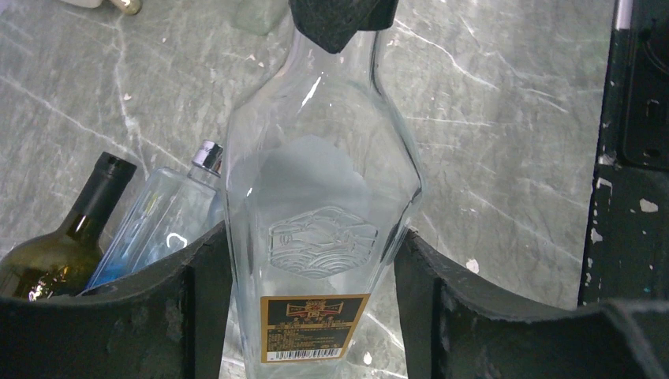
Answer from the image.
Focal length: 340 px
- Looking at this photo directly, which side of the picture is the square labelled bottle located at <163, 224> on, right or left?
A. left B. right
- A. left
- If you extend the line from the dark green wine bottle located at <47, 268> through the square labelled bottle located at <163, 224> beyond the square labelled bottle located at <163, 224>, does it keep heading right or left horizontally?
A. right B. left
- A. right
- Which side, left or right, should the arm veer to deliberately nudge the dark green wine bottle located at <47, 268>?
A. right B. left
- B. left
